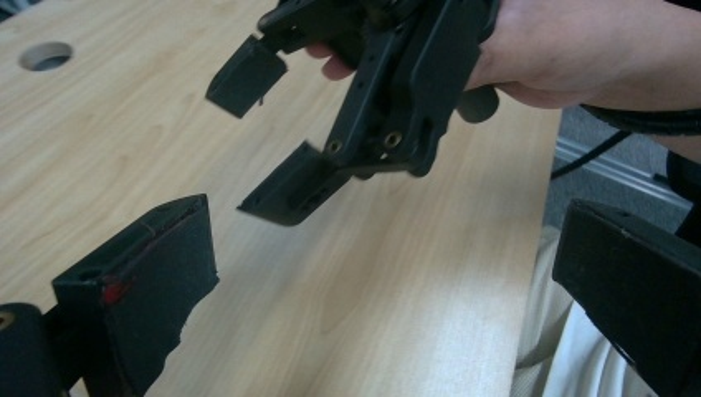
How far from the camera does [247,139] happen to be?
0.332 metres

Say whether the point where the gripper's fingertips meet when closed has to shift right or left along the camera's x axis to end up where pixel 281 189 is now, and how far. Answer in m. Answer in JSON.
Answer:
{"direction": "left", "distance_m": 0.034}

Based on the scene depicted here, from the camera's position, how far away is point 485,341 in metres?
0.250

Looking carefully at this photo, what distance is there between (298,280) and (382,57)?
18.6 cm

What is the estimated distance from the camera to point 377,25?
0.411 feet

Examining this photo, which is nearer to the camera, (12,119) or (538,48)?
(538,48)

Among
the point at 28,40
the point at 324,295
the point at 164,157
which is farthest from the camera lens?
the point at 28,40

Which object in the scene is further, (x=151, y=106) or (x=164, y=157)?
(x=151, y=106)

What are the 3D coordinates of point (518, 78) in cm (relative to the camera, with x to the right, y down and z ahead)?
(7.0, -5.0, 15.0)

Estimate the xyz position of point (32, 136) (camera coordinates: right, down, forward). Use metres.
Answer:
(-0.284, -0.056, 0.318)

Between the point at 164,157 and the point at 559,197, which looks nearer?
the point at 164,157

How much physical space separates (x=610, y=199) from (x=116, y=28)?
50.90 inches

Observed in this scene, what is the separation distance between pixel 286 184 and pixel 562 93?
5.33 inches

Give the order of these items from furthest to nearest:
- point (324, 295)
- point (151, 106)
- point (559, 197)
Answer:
point (559, 197) > point (151, 106) > point (324, 295)

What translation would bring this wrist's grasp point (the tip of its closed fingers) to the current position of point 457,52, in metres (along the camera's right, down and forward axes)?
(0.026, -0.057, 0.007)

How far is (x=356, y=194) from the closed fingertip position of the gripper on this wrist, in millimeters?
196

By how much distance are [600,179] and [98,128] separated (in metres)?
1.317

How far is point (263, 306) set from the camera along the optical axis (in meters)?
0.252

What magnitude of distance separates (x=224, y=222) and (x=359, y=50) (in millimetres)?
177

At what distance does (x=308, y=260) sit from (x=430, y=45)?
195 millimetres

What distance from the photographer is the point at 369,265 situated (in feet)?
0.901

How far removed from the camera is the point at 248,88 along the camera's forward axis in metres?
0.189

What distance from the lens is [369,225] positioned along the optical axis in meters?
0.293

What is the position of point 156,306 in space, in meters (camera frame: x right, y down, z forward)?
(-0.037, 0.020, 0.067)

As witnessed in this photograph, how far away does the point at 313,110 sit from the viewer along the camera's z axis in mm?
359

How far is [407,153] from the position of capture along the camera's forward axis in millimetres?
115

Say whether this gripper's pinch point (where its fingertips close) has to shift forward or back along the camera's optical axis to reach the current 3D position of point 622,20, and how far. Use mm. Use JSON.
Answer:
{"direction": "forward", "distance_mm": 32}
